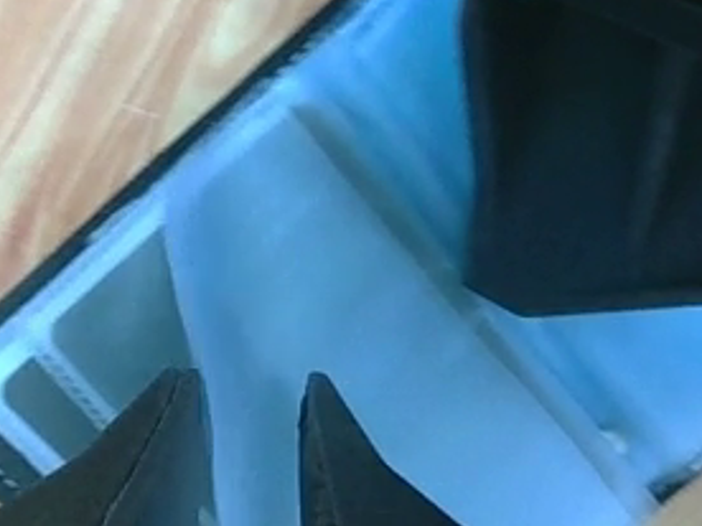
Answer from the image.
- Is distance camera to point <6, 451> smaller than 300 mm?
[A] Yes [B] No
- A
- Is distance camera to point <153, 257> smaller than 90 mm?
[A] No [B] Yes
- A
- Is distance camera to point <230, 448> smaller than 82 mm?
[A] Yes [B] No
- B
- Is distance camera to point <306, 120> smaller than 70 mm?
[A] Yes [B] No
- B
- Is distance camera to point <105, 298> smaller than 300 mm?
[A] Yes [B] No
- A
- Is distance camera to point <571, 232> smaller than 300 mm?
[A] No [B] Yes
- B
